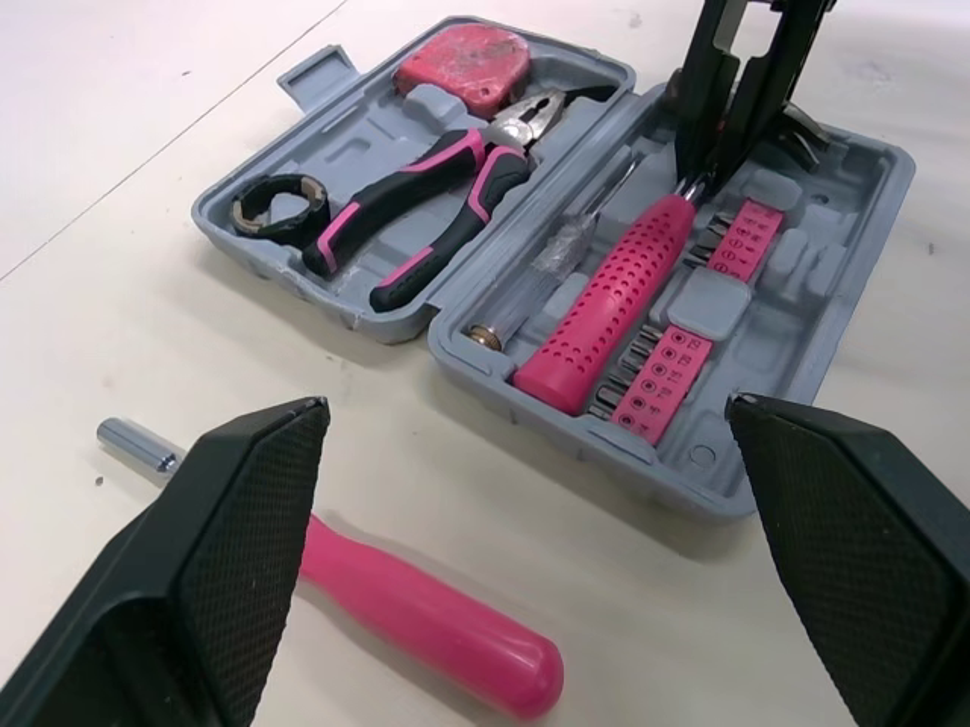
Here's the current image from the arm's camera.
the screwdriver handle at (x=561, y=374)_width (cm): 2
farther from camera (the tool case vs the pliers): pliers
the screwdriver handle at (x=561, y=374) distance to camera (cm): 19
